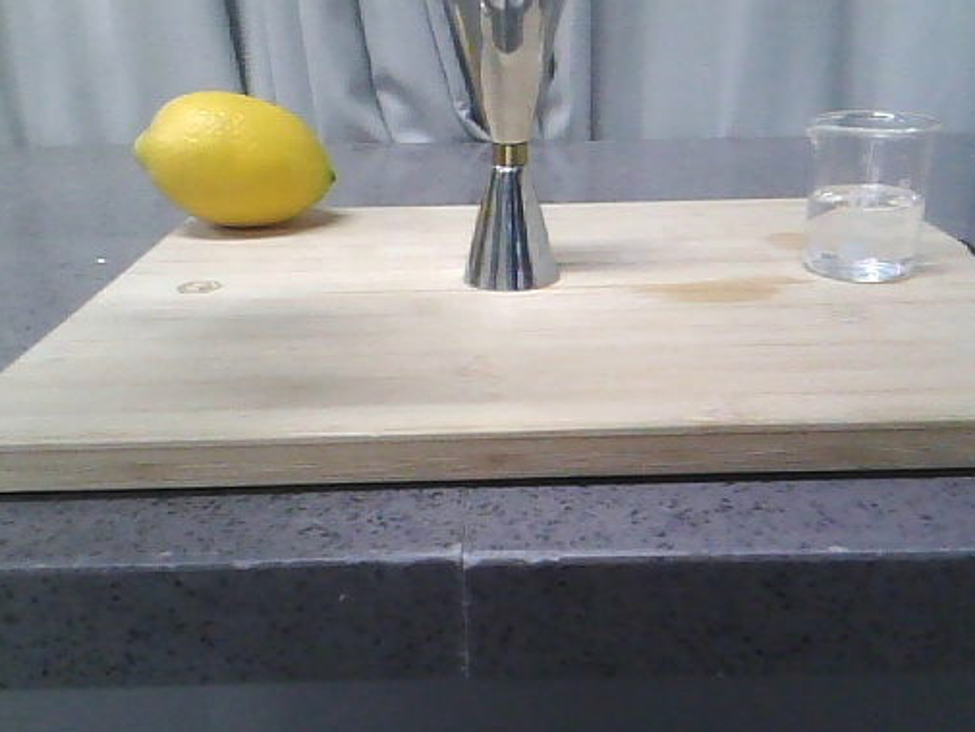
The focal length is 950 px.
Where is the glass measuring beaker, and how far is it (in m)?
(860, 228), 0.373 m
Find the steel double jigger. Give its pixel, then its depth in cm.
(510, 24), 34.8 cm
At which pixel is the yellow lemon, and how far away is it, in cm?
(230, 159), 43.7 cm
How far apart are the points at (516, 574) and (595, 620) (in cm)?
2.5
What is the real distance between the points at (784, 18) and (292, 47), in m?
0.407
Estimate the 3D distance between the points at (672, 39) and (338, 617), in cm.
71.6
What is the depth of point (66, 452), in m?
0.265
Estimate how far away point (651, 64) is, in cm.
83.8
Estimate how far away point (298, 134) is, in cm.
45.4
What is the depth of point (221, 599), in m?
0.247
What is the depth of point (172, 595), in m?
0.245
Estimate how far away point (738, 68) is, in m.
0.802
